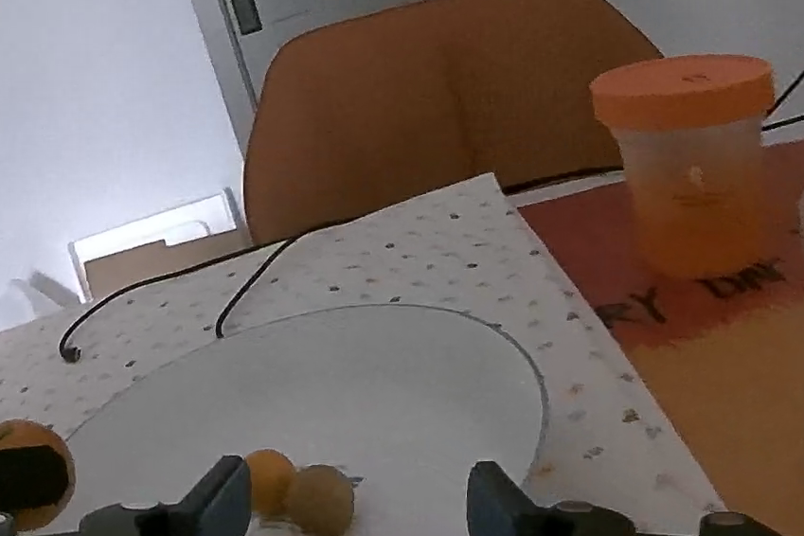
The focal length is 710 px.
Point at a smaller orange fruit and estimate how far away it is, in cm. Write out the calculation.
Location: (275, 472)
Opposite edges: (268, 450), (278, 515)
Apparent span = sqrt((278 - 268)**2 + (515 - 450)**2) = 66 px
Actual span ~ 2.5 cm
Distance = focal length * actual span / apparent span = 710 * 2.5 / 66 = 26.9 cm
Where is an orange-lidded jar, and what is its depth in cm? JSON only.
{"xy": [685, 121], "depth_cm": 30.2}
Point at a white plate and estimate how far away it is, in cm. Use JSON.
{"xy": [401, 399], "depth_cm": 29.6}
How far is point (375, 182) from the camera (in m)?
0.711
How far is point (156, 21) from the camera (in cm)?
155.7
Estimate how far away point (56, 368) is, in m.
0.469
